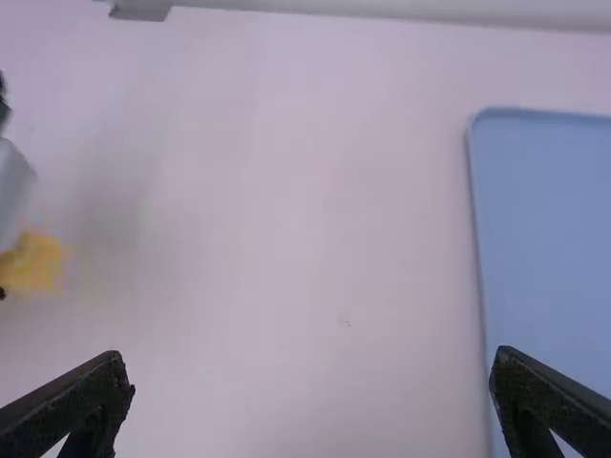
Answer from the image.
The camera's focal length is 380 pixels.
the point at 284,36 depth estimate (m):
0.41
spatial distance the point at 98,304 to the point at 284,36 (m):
0.33
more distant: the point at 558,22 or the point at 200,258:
point at 558,22
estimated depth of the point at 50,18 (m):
0.42
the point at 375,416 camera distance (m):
0.24
